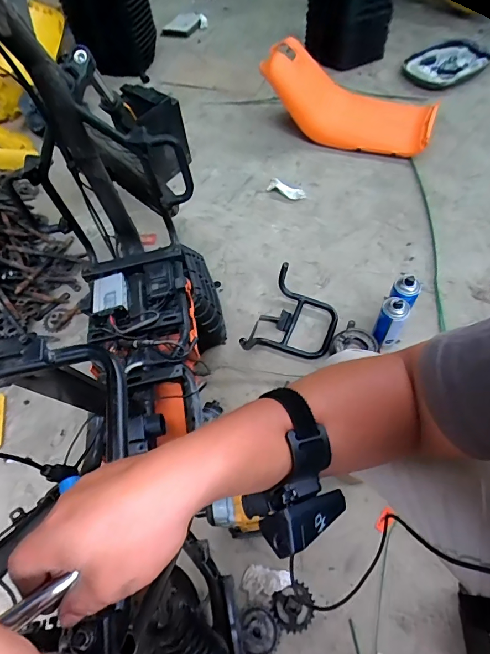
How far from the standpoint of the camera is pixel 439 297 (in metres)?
1.076

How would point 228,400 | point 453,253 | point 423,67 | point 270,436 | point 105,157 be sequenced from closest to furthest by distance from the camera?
point 270,436, point 105,157, point 228,400, point 453,253, point 423,67

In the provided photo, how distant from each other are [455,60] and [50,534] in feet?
6.563

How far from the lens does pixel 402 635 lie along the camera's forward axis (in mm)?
721

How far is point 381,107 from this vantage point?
119.6 cm

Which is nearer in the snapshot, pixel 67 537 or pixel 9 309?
pixel 67 537

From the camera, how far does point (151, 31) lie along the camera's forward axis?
143.4 cm

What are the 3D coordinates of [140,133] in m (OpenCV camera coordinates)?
(-0.186, -0.345, 0.692)

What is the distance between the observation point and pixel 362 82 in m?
1.248

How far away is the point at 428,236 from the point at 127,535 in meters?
1.163

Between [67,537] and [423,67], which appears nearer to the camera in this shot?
[67,537]

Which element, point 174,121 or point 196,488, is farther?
point 174,121

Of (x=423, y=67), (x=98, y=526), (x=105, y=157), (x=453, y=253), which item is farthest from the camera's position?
(x=423, y=67)

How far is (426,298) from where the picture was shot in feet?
3.488

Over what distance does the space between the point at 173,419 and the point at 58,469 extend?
0.844 ft

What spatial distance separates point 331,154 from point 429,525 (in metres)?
1.134

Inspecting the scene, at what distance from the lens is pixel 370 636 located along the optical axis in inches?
28.53

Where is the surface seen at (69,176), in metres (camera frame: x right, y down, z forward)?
(-0.328, -0.281, 0.727)

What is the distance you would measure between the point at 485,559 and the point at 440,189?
43.13 inches

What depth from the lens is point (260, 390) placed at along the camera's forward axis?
1.020 m

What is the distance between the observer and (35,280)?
1.146m

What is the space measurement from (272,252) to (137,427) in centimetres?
71.6

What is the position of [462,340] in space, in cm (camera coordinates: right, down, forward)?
(18.0, 1.1, 32.2)
